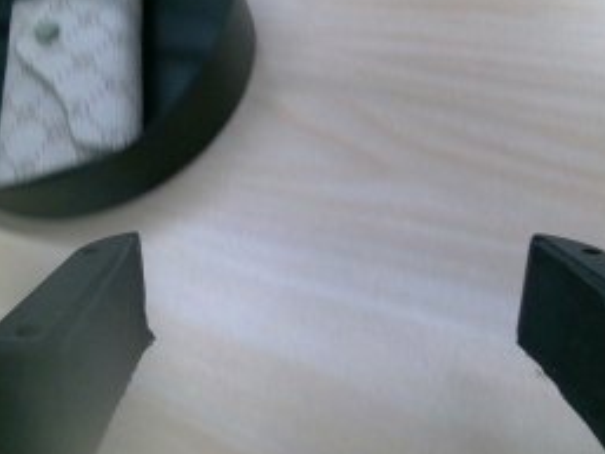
Work out how far point (168, 36) is from the camera's viewpoint.
(A) 8.9 inches (B) 14.4 inches
Answer:
(A) 8.9 inches
Tell me the distance from the viewpoint to point (281, 358).
(A) 6.4 inches (B) 3.0 inches
Answer:
(A) 6.4 inches
hey which is further back, point (584, 217) or point (81, 114)
(A) point (584, 217) (B) point (81, 114)
Answer:
(B) point (81, 114)
What distance separates point (222, 285) from the camera?
(A) 6.9 inches (B) 3.8 inches
Answer:
(A) 6.9 inches
